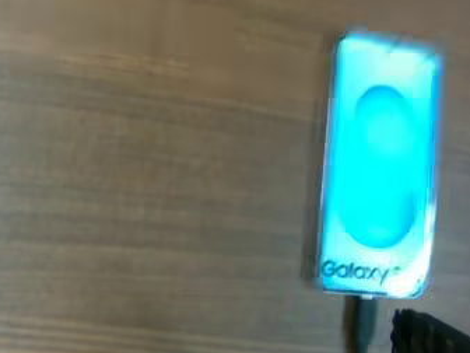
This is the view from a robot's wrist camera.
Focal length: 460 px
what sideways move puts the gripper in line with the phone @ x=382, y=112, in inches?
4.4 in to the right
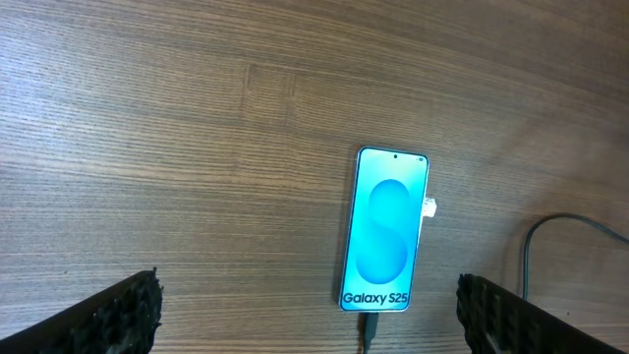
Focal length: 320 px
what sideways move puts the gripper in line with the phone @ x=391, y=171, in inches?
2.7 in to the right
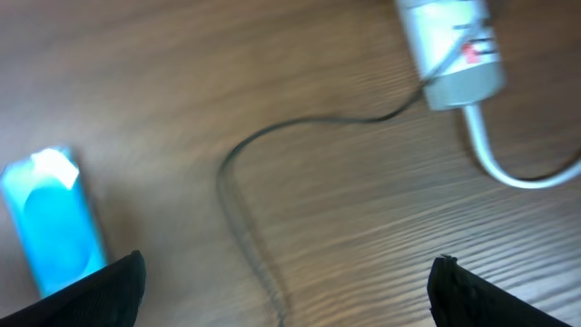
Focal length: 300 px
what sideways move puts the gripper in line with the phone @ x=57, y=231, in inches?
8.8 in to the left
